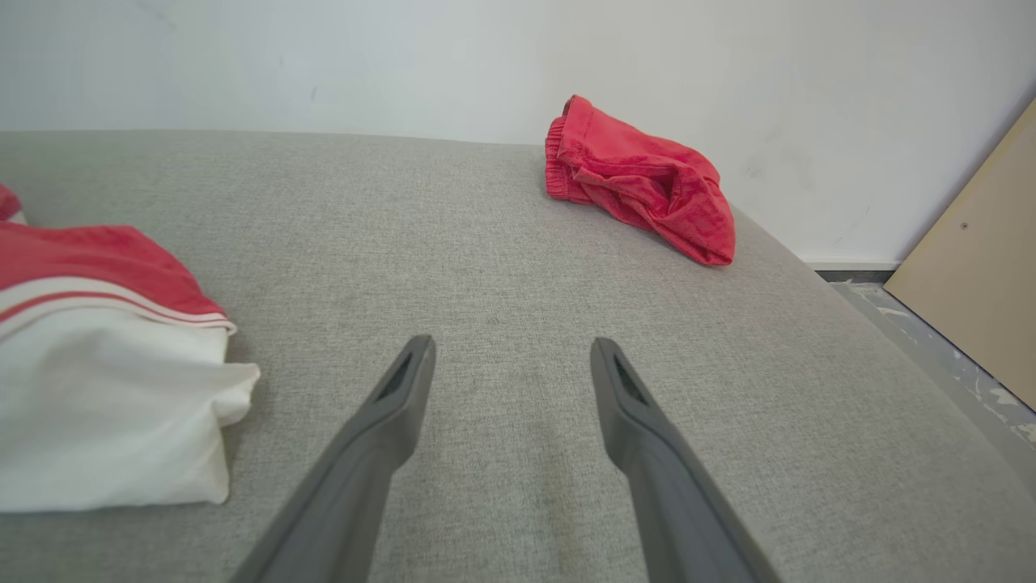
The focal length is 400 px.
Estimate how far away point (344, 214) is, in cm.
24.8
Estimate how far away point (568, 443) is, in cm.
16.4
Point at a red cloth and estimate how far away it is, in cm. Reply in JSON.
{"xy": [624, 171], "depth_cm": 27.3}
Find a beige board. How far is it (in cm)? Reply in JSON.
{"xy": [936, 284], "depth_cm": 83.8}
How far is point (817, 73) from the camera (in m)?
0.61
